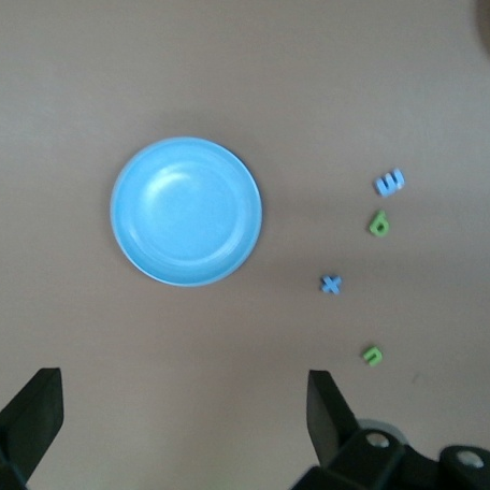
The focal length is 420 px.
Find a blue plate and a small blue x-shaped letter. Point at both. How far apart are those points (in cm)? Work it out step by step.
Blue plate: at (187, 205), depth ≈ 57.7 cm
Small blue x-shaped letter: at (330, 280), depth ≈ 60.5 cm
Gap in the image plane ≈ 23.2 cm
Depth gap = 60.5 - 57.7 = 2.8 cm
Total distance = √(gap in the image plane² + depth gap²) = √(23.2² + 2.8²) = 23.4 cm
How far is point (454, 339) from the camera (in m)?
0.635
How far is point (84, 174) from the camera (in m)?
0.569
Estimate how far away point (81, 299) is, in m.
0.601
